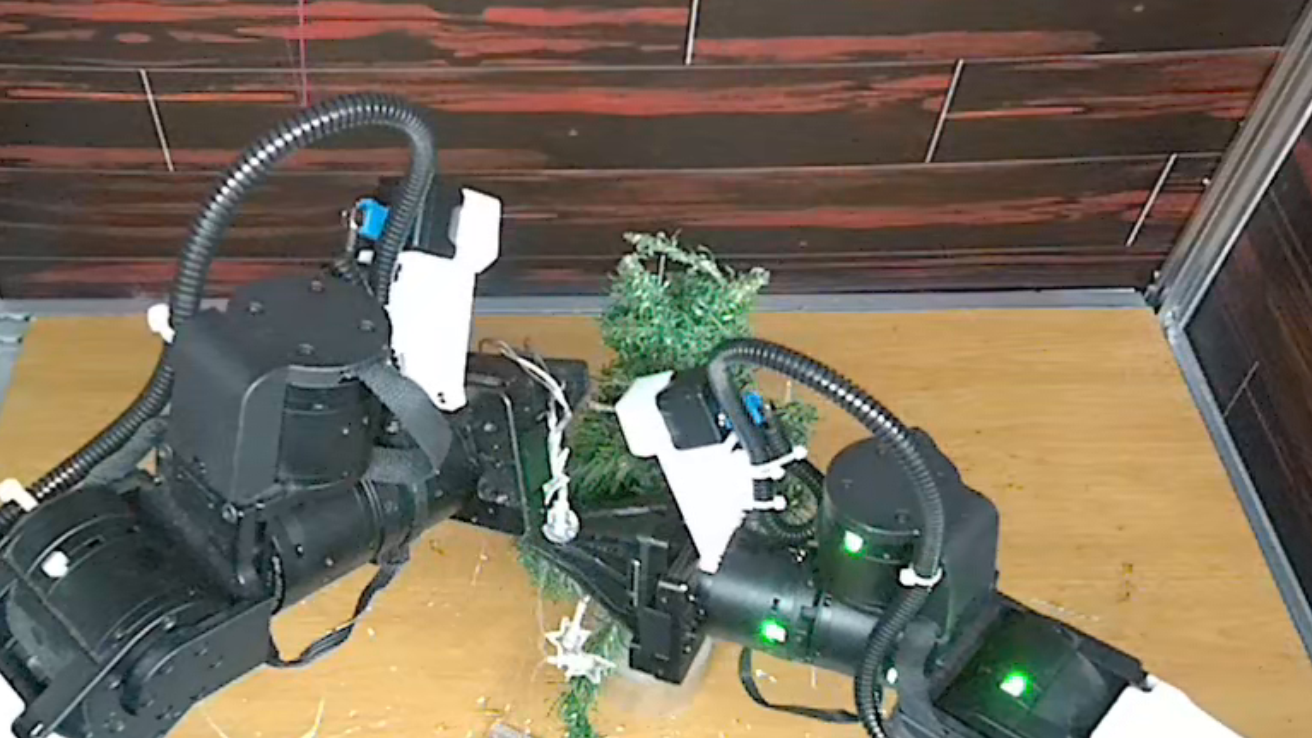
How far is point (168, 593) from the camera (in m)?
0.414
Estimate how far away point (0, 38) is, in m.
1.021
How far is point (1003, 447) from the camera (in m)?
1.120
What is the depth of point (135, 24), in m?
0.989
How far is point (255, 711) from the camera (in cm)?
95.4
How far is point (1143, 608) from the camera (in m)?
1.016
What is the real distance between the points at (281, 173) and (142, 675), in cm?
75.7
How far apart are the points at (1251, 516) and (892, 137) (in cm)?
46.7
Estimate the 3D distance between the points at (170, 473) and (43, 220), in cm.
85.1
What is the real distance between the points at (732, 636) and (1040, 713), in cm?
14.3
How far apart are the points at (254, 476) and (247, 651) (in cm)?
6.3
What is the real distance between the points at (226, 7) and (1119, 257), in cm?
86.4
